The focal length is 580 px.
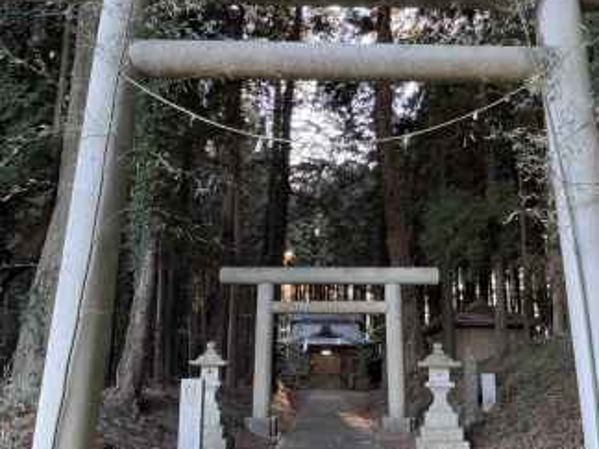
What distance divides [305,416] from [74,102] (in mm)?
9565

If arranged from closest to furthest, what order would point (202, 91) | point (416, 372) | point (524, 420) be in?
point (524, 420), point (202, 91), point (416, 372)

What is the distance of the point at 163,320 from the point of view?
11.6 meters

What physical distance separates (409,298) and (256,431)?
4348 millimetres

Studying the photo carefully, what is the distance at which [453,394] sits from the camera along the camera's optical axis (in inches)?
438

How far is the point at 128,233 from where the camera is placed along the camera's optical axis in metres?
7.94

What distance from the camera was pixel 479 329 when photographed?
1873cm

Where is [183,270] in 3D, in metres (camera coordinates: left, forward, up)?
(2.56, 13.13, -1.07)

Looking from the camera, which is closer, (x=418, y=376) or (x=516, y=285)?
(x=418, y=376)

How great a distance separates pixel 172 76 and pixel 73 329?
1.78m

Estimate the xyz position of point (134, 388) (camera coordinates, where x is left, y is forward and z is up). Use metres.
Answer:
(2.03, 7.21, -2.05)

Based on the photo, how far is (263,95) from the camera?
14792 millimetres

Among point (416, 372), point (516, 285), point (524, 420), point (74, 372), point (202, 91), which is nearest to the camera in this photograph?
point (74, 372)

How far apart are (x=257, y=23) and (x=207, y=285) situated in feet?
21.4

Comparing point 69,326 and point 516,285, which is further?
point 516,285

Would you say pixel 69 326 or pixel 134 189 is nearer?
pixel 69 326

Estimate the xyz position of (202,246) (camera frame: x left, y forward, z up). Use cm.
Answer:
(199, 1218, -49)

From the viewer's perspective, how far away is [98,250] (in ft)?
12.0

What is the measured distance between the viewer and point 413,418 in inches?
407

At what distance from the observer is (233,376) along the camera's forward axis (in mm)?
14460

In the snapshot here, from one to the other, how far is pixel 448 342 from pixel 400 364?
4.97m

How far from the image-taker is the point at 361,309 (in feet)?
37.5

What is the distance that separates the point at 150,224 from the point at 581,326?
5.39 meters
